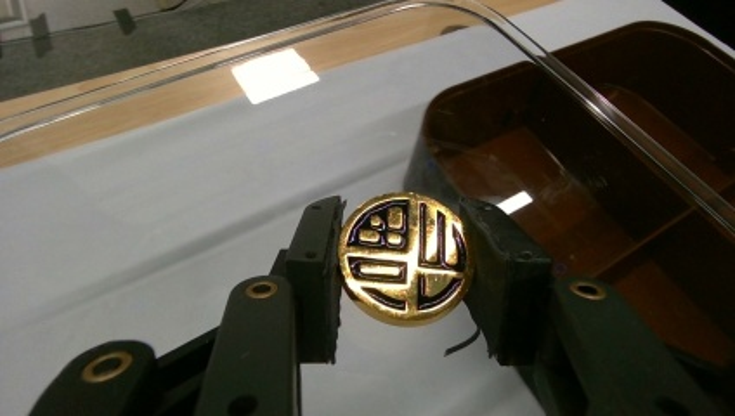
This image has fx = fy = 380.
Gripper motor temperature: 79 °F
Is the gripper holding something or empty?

The gripper is holding something between its jaws.

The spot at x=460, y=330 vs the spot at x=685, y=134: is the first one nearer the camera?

yes

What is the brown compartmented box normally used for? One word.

Storage

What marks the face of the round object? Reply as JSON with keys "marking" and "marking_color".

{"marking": "geometric lines and blocks", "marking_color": "black"}

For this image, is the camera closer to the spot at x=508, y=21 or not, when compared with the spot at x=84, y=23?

yes

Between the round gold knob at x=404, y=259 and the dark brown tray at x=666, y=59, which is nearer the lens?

the round gold knob

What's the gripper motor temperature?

The gripper motor temperature is 79 °F.

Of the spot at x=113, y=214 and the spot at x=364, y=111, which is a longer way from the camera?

the spot at x=364, y=111

